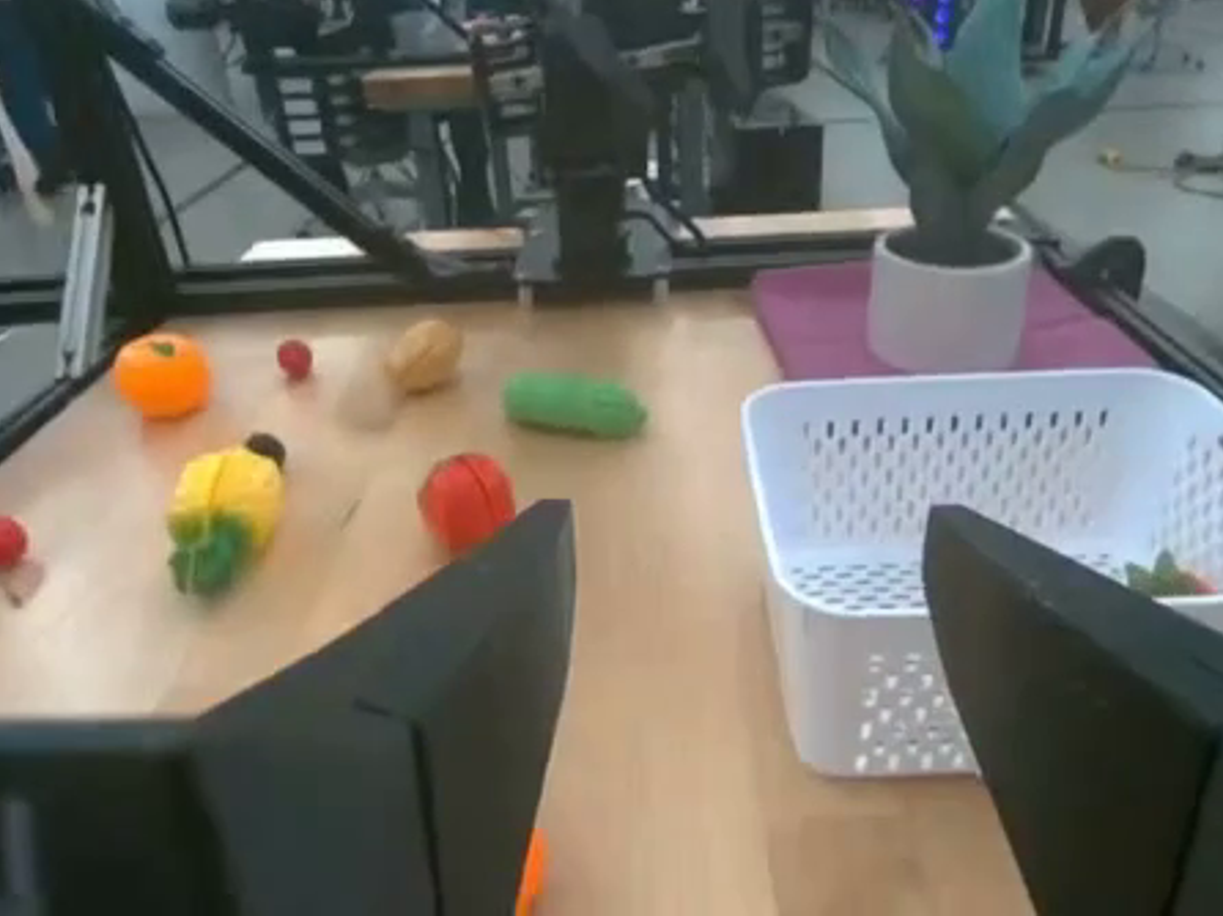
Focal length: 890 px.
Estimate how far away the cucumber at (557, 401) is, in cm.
54.1
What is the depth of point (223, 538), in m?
0.414
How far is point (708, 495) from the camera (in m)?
0.474
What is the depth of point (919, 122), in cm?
51.3
